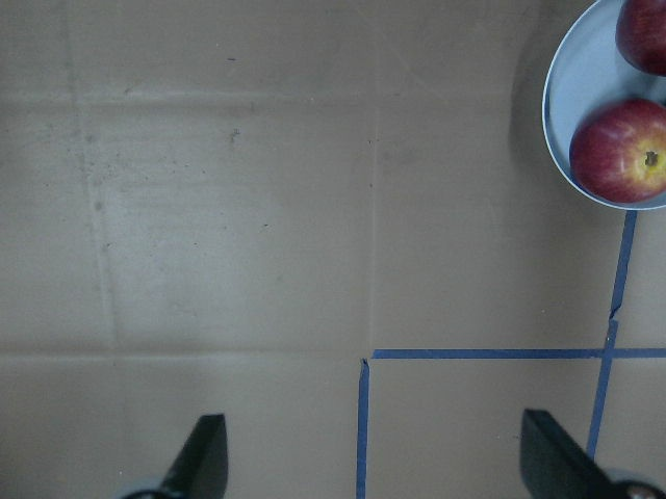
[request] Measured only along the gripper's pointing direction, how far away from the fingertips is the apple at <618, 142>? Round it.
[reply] 20 cm.
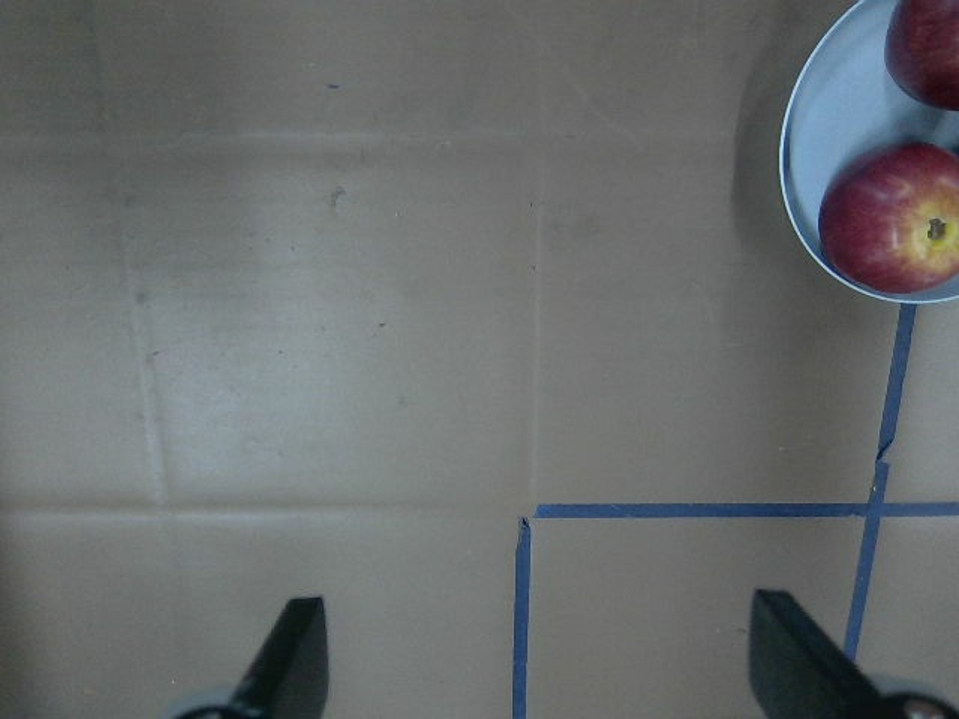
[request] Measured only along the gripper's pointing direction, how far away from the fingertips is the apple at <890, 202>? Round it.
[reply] 20 cm.
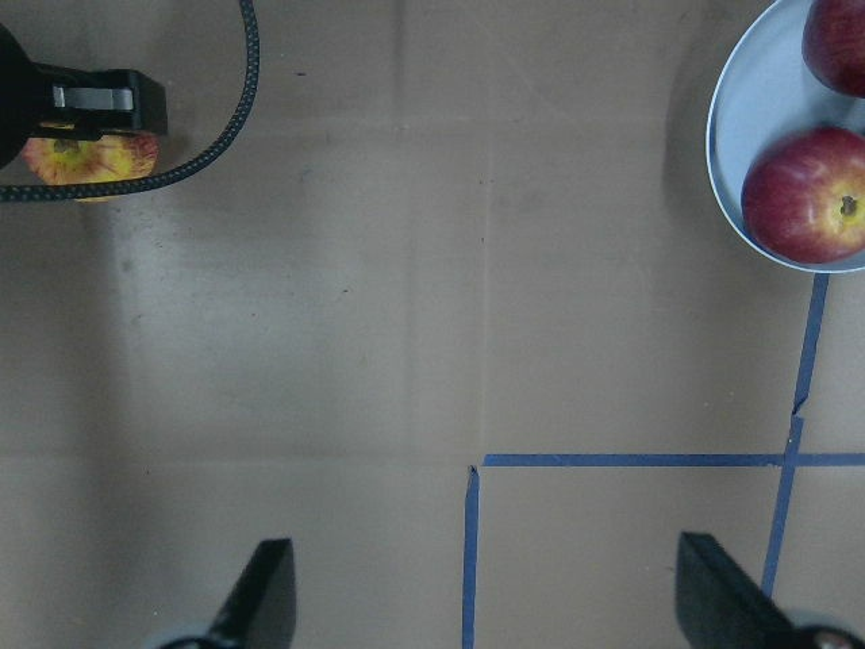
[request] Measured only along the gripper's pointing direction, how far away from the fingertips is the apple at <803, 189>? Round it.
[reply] 20 cm.
